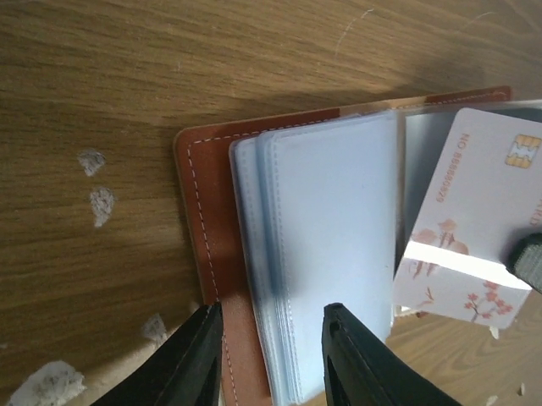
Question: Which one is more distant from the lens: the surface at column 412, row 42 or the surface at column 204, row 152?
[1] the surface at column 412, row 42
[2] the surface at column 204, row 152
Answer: [1] the surface at column 412, row 42

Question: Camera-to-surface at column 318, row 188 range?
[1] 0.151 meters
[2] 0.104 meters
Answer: [2] 0.104 meters

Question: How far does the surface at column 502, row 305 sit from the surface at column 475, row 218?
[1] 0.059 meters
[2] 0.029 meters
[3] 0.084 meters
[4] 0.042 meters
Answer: [4] 0.042 meters

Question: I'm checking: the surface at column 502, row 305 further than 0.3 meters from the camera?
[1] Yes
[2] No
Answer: [2] No

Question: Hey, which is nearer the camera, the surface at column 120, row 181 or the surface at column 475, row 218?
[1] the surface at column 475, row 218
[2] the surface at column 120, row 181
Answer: [2] the surface at column 120, row 181

